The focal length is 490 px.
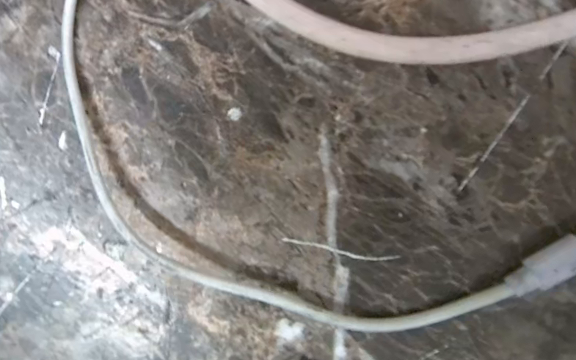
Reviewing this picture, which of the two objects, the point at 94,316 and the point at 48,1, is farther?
the point at 94,316

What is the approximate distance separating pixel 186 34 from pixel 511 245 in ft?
0.38

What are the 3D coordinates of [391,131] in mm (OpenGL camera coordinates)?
(29, 15, -160)

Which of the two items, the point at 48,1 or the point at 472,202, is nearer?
the point at 48,1

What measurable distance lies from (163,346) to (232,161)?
0.06m

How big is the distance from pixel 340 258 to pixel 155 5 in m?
0.09

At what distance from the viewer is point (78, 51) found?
144 millimetres

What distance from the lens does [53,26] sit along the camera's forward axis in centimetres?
14.1

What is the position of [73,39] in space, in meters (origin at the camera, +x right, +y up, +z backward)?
(-0.068, 0.041, -0.143)

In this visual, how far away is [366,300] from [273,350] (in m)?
0.03

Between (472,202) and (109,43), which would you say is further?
(472,202)

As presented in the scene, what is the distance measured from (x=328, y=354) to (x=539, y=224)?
7.3 centimetres

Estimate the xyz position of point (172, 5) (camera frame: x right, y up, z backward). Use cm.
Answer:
(-3.6, 5.0, -14.4)

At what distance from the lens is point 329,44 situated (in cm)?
14.2

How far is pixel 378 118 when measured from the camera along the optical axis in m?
0.16

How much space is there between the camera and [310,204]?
0.16 metres

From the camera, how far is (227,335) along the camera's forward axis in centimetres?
17.0

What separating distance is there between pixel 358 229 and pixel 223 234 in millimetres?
42

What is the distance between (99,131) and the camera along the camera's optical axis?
150 millimetres

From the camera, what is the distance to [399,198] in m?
0.17

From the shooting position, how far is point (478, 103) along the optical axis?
161 millimetres
